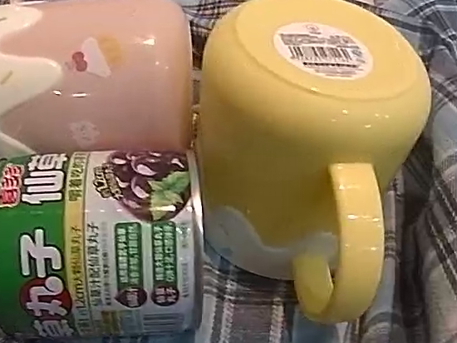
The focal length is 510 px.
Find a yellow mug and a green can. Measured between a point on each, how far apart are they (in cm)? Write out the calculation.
Yellow mug: pixel (312, 93), depth ≈ 14.9 cm
Green can: pixel (90, 244), depth ≈ 14.8 cm
Difference in the image plane ≈ 8.1 cm
Depth difference = 14.9 - 14.8 = 0.1 cm
Distance = √(difference in the image plane² + depth difference²) = √(8.1² + 0.1²) = 8.1 cm
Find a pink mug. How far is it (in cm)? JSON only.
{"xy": [76, 75], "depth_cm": 17.1}
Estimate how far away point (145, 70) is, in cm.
17.5
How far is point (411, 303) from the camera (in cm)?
19.7
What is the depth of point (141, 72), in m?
0.17
